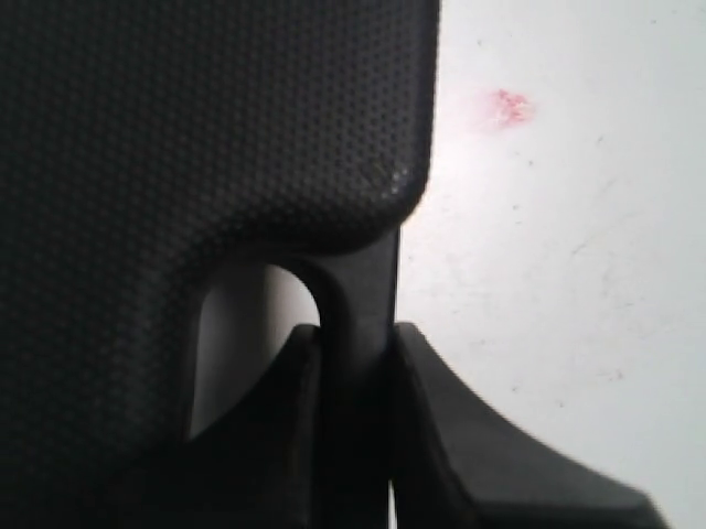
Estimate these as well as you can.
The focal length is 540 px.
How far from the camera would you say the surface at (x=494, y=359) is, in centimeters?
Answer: about 16.2 cm
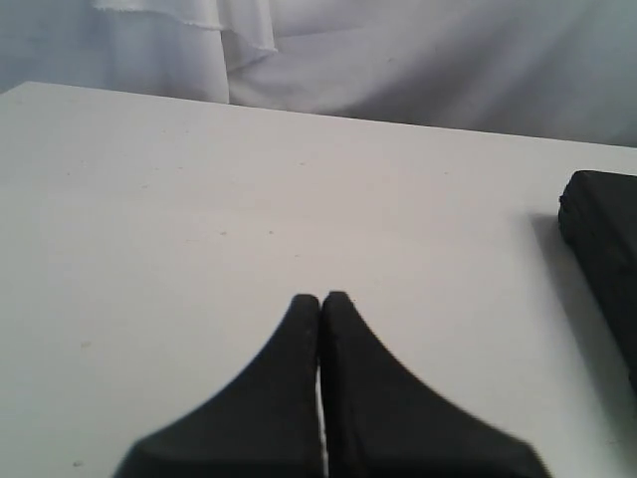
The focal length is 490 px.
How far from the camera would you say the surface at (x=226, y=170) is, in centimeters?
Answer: about 52.5 cm
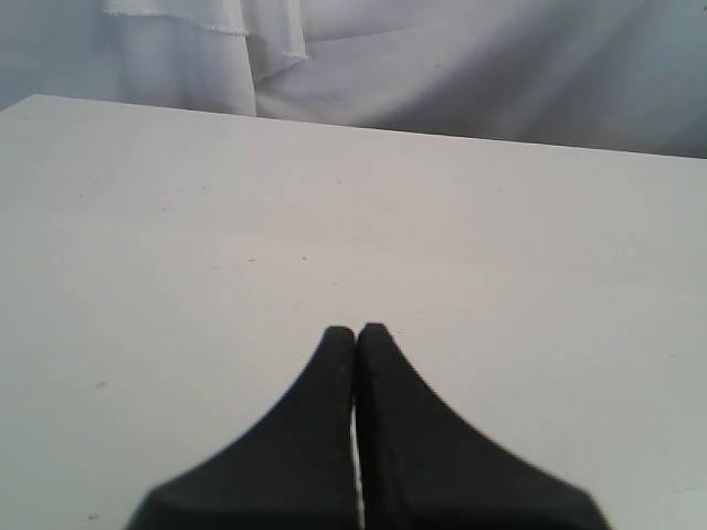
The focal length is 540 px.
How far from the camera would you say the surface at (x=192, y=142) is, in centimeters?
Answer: about 60.6 cm
